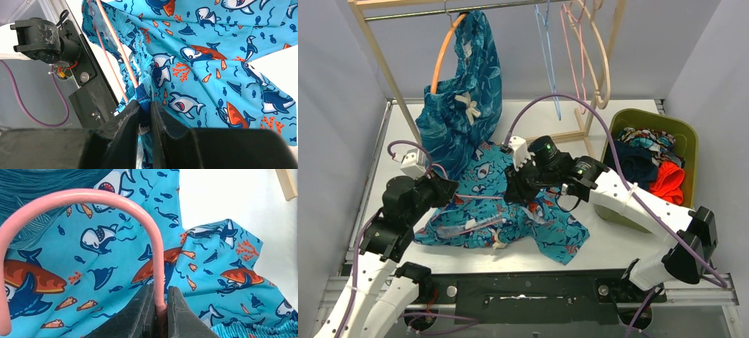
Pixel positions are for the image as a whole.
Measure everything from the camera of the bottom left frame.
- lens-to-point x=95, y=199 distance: 9 cm.
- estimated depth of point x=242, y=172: 53 cm.
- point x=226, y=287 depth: 40 cm.
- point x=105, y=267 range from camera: 35 cm.
